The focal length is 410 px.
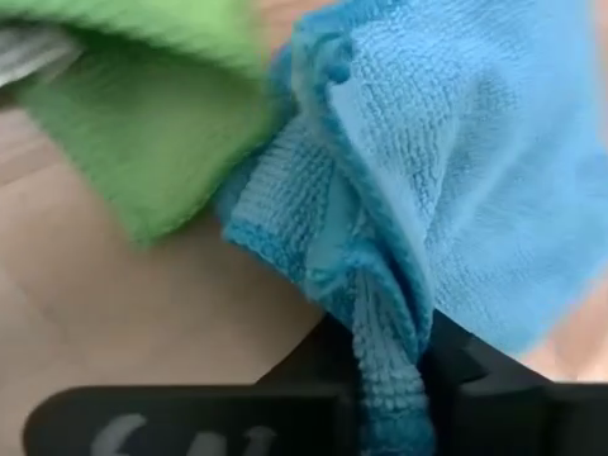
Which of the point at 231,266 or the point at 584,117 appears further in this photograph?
the point at 584,117

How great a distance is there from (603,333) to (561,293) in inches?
2.51

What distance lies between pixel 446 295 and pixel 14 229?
10.7 cm

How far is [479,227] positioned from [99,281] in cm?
10.7

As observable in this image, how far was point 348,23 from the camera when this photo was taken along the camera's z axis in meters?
0.100

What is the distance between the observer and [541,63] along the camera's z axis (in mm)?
139

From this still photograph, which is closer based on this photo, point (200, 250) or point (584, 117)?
point (200, 250)

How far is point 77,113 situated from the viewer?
0.083m

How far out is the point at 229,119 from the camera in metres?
0.090

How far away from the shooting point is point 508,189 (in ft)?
0.437

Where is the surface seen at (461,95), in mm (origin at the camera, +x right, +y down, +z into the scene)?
(44, -37, 111)

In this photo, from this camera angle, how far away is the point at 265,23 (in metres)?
0.100

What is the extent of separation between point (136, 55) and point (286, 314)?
0.223 ft

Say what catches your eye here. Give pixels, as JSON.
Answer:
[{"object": "blue towel", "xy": [373, 310]}]

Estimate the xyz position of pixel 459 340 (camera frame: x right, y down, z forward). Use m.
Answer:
(0.027, 0.020, 0.070)

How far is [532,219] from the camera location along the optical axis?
0.140m

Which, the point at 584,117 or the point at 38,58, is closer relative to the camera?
the point at 38,58

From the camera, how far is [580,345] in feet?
0.581
